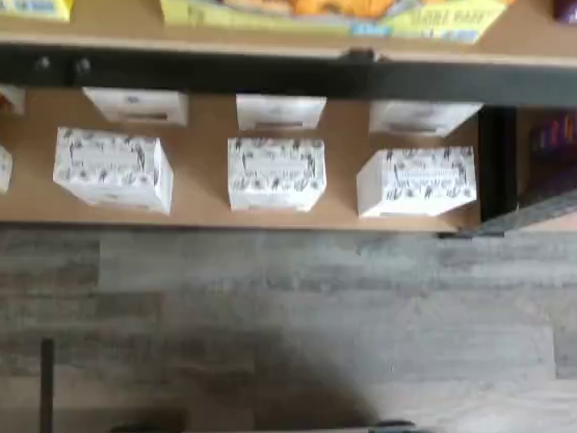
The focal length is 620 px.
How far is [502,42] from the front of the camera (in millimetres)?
317

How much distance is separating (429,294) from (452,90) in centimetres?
72.5

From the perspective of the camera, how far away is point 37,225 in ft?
3.272

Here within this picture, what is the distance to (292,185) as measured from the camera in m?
0.773

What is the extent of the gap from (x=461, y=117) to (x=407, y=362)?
15.54 inches

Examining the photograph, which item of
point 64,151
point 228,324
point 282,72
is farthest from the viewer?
point 228,324

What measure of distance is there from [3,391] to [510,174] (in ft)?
2.662

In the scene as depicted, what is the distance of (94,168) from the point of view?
75.3 cm

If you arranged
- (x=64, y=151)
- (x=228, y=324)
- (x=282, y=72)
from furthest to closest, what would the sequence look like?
(x=228, y=324) > (x=64, y=151) > (x=282, y=72)

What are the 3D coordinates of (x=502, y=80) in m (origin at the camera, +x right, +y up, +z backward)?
(0.113, 0.071, -0.333)

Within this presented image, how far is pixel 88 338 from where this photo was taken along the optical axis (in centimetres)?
97.9

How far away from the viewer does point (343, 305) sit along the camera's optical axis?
1011 mm

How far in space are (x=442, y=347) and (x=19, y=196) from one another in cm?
69.3

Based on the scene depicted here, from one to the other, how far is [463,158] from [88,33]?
59.6cm

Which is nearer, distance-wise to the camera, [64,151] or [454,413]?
[64,151]

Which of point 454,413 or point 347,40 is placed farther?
point 454,413

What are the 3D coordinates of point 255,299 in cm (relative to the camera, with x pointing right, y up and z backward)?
(-5.3, -13.3, -100.4)

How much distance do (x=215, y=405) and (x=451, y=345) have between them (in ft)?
1.274

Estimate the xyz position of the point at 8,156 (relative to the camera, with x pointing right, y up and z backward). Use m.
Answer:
(-0.405, 0.087, -0.913)

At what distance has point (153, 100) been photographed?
2.806 feet

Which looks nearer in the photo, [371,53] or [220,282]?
[371,53]

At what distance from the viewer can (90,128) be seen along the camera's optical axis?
0.943m

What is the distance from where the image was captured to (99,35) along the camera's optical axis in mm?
303
